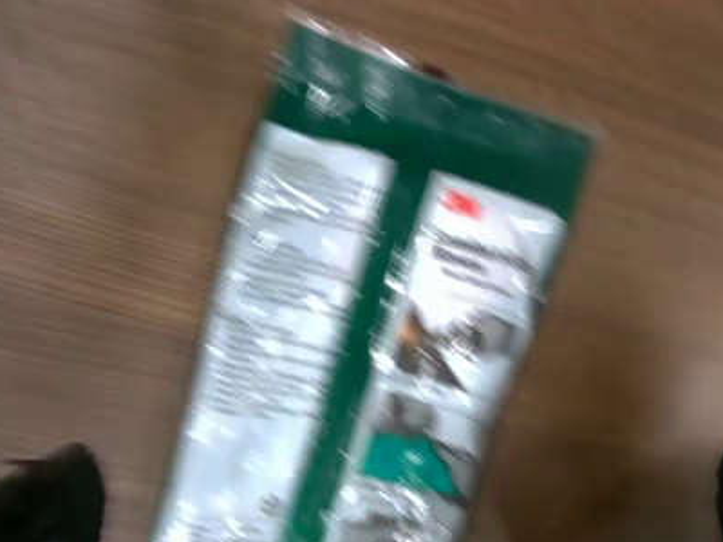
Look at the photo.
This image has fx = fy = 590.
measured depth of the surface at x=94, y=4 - 24.2 cm
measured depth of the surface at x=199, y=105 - 24.7 cm
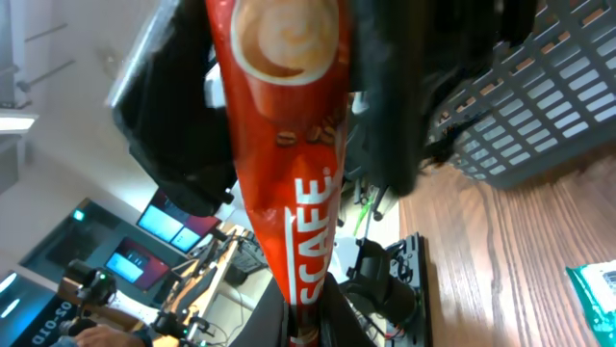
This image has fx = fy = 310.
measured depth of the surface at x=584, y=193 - 40.6 cm
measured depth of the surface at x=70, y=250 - 358.1 cm
